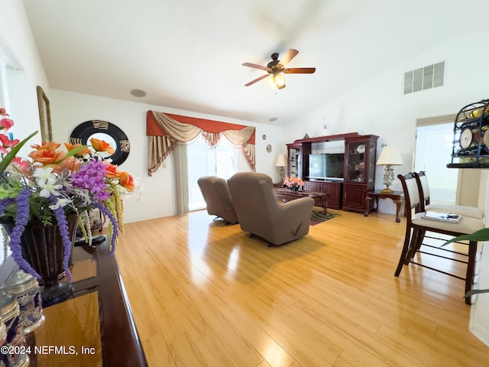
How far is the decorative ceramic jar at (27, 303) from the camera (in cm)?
58.0
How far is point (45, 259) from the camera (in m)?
0.72
